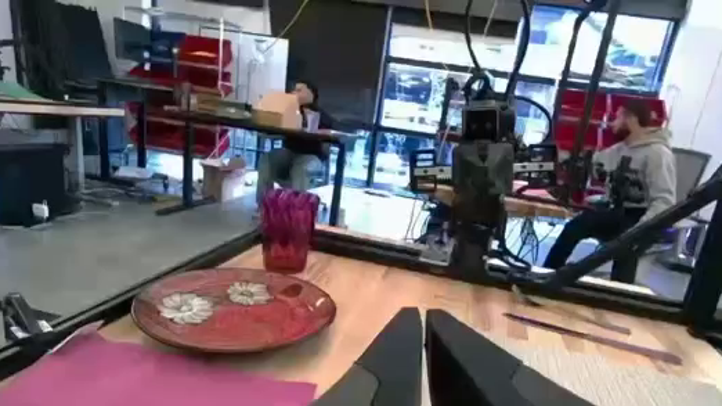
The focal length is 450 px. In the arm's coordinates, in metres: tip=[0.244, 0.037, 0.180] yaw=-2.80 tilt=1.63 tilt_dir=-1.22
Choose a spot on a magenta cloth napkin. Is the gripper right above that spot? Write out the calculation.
Magenta cloth napkin: pixel (103, 380)
Where the gripper would land: below the picture
Gap right in the picture ~ -0.231 m
Gap up in the picture ~ 0.235 m
Picture right, in the arm's axes = (cos(yaw), sin(yaw)) = (cos(-2.80), sin(-2.80)) = (-0.942, -0.335)
Picture up, in the arm's axes = (-sin(yaw), cos(yaw)) = (0.335, -0.942)
Move = gap right * picture right + gap up * picture up = -0.231 * (-0.942, -0.335) + 0.235 * (0.335, -0.942) = (0.296, -0.144) m
New position = tip + move = (0.244, 0.037) + (0.296, -0.144) = (0.540, -0.107) m
Length of the move = sqrt(0.296**2 + (-0.144)**2) = 0.329 m
Lined up (within 0.02 m)? 0.329 >= 0.02, so no
